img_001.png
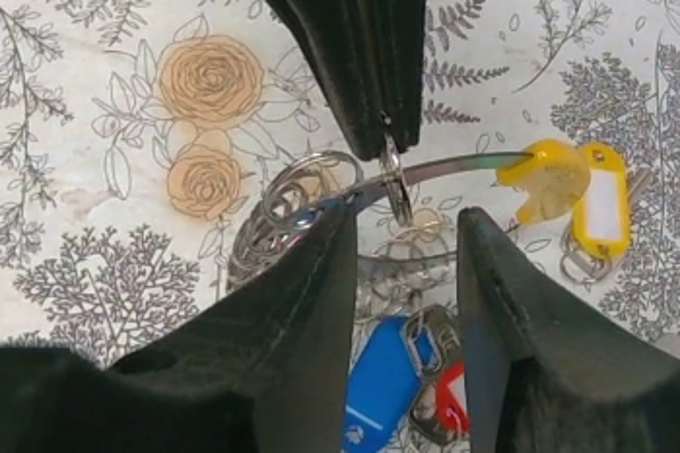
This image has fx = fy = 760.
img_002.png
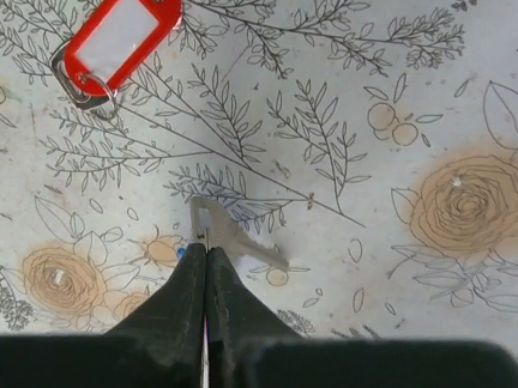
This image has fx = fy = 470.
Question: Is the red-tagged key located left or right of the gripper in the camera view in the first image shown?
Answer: Right.

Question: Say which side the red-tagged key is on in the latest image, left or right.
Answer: Left.

